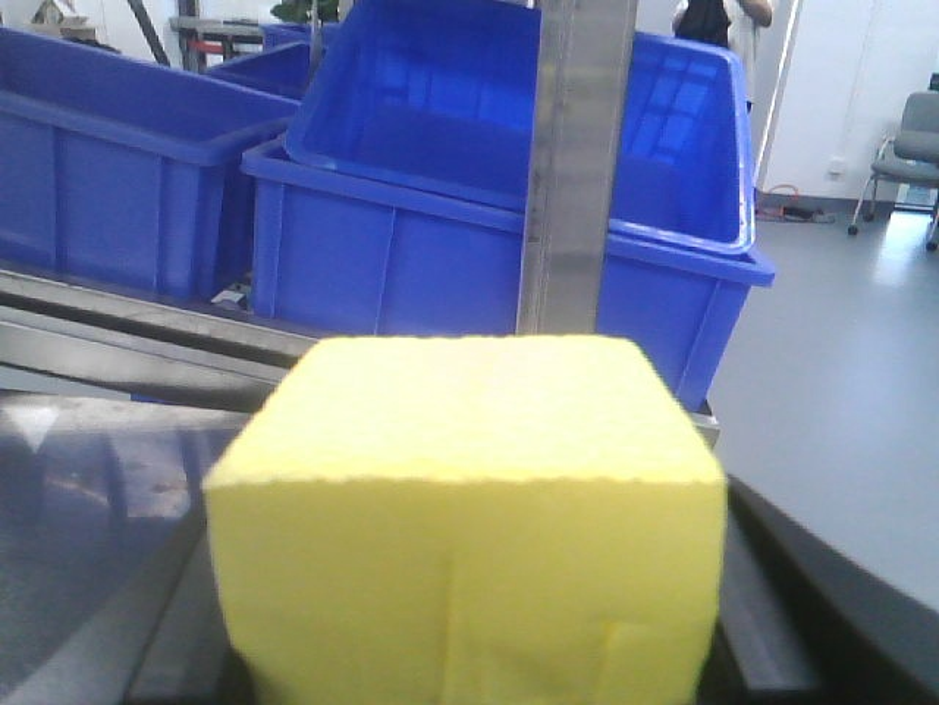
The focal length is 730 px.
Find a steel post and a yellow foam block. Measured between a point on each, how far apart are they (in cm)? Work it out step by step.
Steel post: at (578, 160), depth ≈ 52.6 cm
Yellow foam block: at (470, 483), depth ≈ 7.1 cm
Difference across the image ≈ 15.7 cm
Depth difference = 52.6 - 7.1 = 45.5 cm
Straight-line distance = sqrt(difference across the image^2 + depth difference^2) = sqrt(15.7^2 + 45.5^2) = 48.1 cm
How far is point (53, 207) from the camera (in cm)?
66.8
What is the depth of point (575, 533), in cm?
7.3
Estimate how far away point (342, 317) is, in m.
0.68
